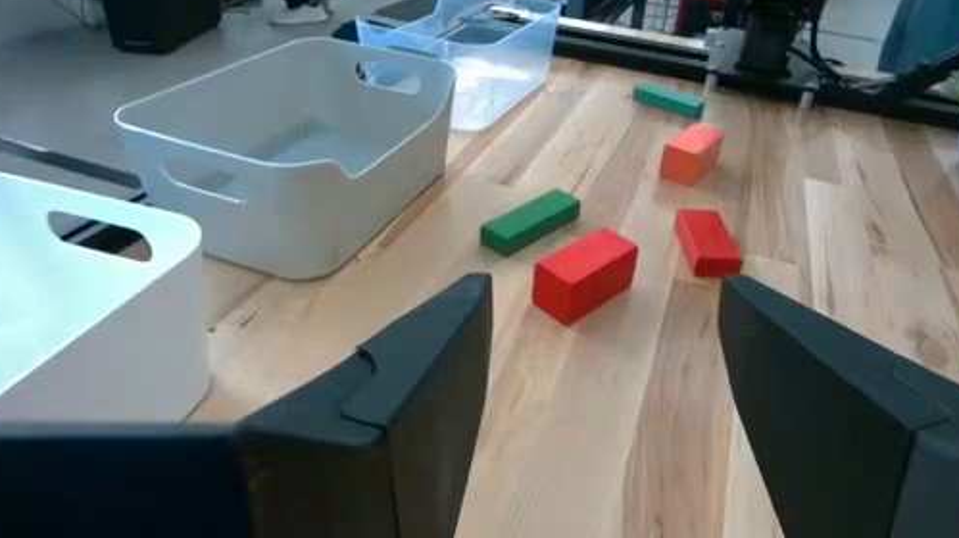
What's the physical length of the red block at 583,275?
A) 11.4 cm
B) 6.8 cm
B) 6.8 cm
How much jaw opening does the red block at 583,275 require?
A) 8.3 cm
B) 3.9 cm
B) 3.9 cm
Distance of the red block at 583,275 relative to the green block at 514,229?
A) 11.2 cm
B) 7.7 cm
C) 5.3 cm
B) 7.7 cm
